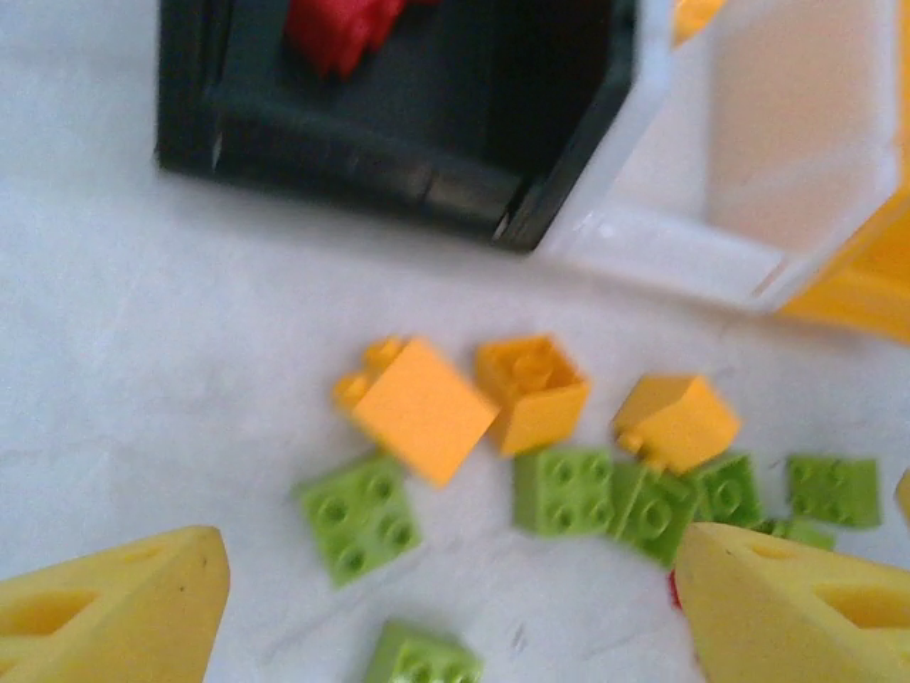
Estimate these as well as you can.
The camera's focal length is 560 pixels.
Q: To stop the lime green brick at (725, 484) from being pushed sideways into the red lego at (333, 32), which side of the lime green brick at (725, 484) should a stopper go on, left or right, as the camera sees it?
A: left
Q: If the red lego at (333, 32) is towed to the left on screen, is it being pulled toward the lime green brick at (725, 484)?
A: no
